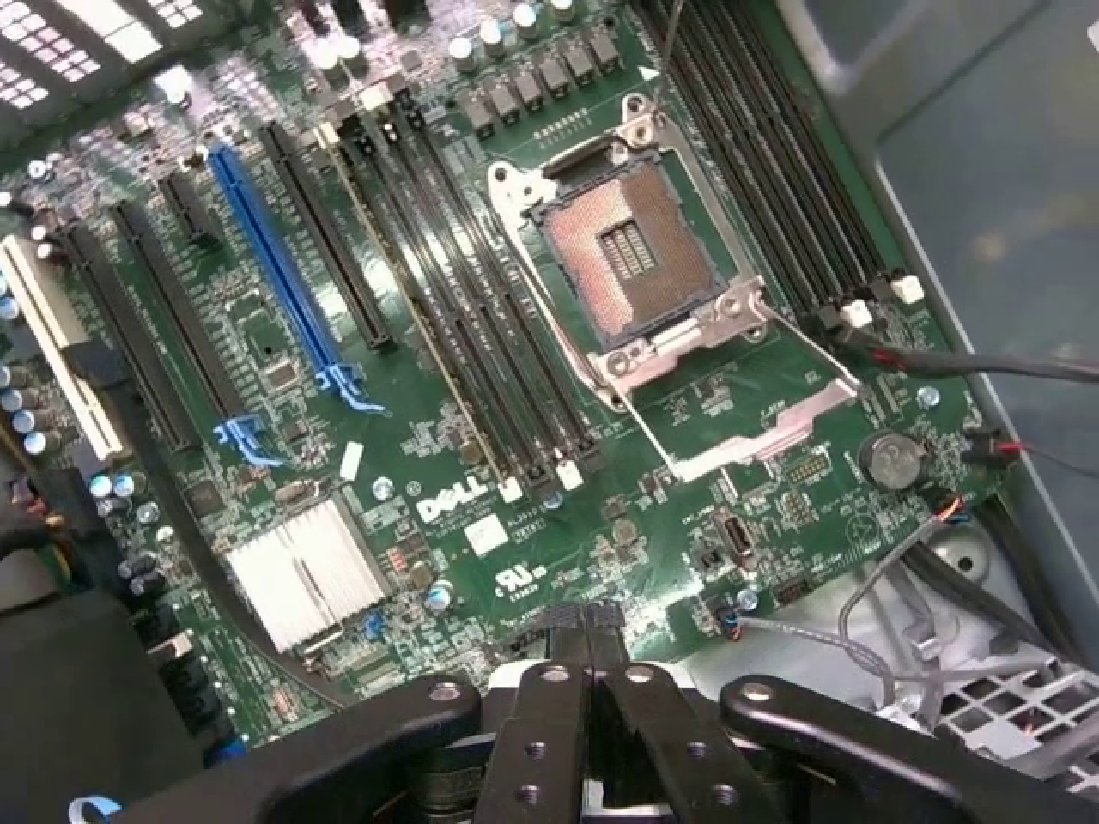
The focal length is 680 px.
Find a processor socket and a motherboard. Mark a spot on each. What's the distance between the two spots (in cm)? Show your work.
Processor socket: at (639, 270), depth ≈ 25.1 cm
Motherboard: at (418, 316), depth ≈ 24.3 cm
Offset in the image plane ≈ 8.3 cm
Depth offset = 25.1 - 24.3 = 0.8 cm
Straight-line distance = √(offset in the image plane² + depth offset²) = √(8.3² + 0.8²) = 8.3 cm
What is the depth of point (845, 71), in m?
0.237
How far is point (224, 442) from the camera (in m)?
0.236
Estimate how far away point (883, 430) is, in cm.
25.2
